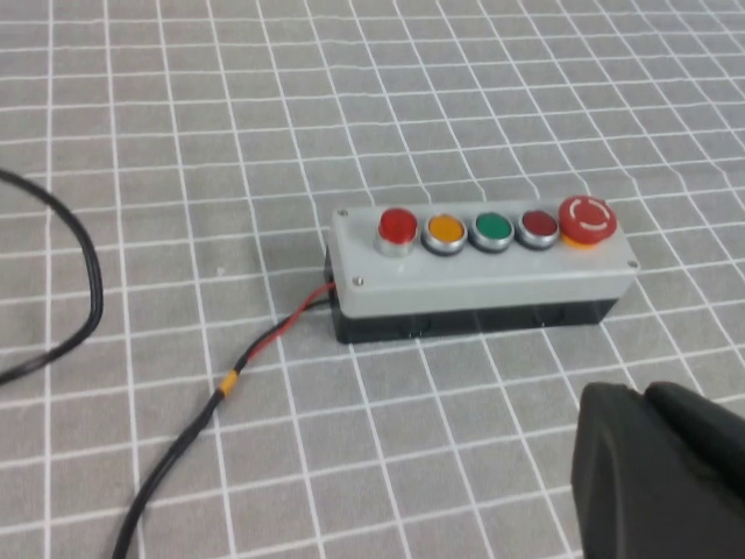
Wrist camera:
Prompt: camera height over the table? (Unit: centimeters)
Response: 40.9 cm

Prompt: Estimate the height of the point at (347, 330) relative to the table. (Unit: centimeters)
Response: 1.7 cm

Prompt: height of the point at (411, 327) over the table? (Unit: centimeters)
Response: 1.5 cm

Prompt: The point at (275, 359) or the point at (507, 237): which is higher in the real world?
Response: the point at (507, 237)

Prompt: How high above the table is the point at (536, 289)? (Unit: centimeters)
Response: 5.1 cm

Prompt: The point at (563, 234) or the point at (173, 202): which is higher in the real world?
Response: the point at (563, 234)

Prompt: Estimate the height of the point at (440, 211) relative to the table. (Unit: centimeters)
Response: 6.7 cm

